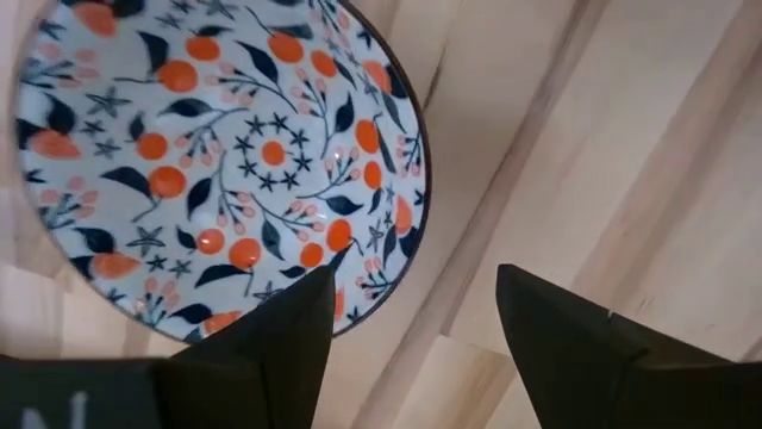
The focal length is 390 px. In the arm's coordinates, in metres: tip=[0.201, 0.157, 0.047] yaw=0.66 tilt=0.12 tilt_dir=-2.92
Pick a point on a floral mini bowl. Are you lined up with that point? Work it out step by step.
Floral mini bowl: at (214, 160)
Spot straight below the gripper: (424, 221)
Gap right in the picture ≈ -0.080 m
Gap up in the picture ≈ 0.029 m
Picture right, in the arm's axes = (cos(yaw), sin(yaw)) = (cos(0.66), sin(0.66)) = (0.790, 0.613)
Picture up, in the arm's axes = (-sin(yaw), cos(yaw)) = (-0.613, 0.790)
Move = gap right * picture right + gap up * picture up = -0.080 * (0.790, 0.613) + 0.029 * (-0.613, 0.790) = (-0.081, -0.026) m
Goal = tip + move = (0.201, 0.157) + (-0.081, -0.026) = (0.120, 0.131) m
Length of the move = sqrt((-0.081)^2 + (-0.026)^2) = 0.085 m
Lined up (within 0.02 m)? 0.085 >= 0.02, so no
